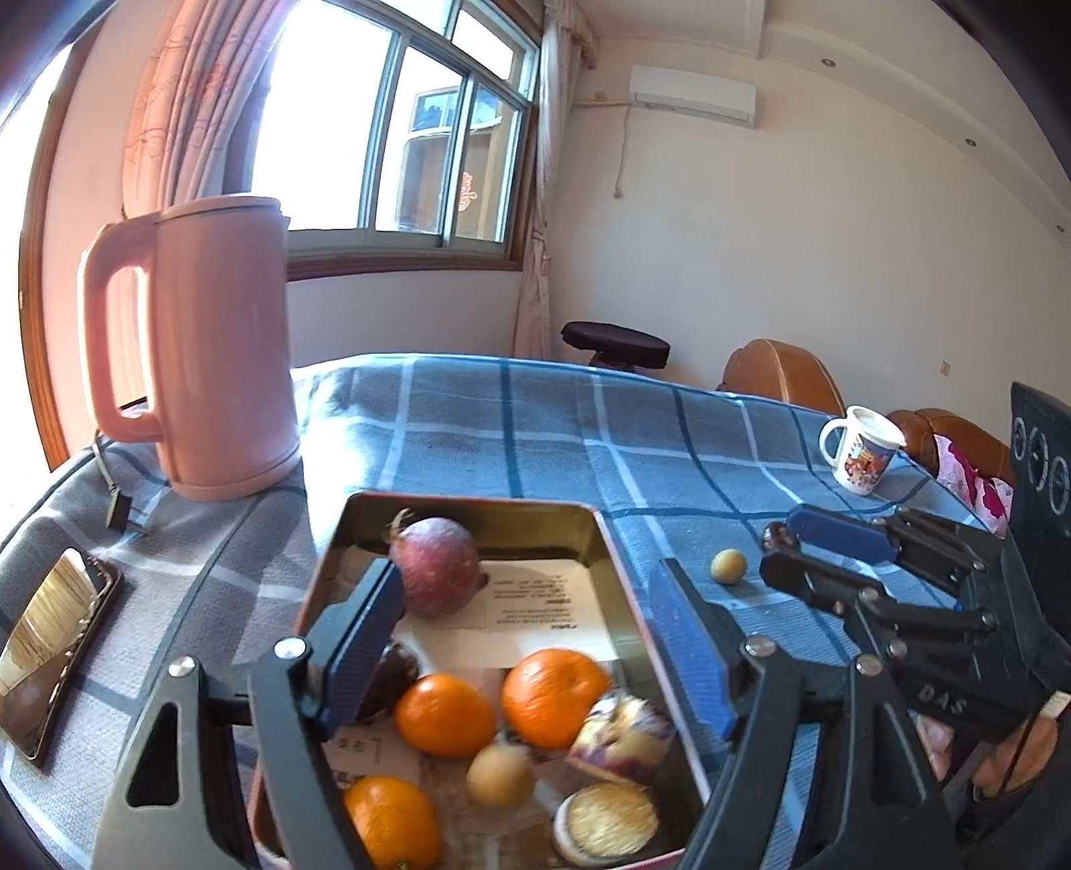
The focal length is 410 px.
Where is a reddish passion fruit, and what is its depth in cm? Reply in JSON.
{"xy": [439, 565], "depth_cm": 18.9}
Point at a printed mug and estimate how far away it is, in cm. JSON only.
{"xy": [864, 455], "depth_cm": 40.1}
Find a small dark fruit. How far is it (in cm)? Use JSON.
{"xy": [777, 535], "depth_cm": 28.3}
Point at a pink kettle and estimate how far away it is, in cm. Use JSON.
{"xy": [215, 348], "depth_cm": 22.4}
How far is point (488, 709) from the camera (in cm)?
14.3
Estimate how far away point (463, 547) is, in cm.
20.0
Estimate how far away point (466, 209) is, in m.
1.810
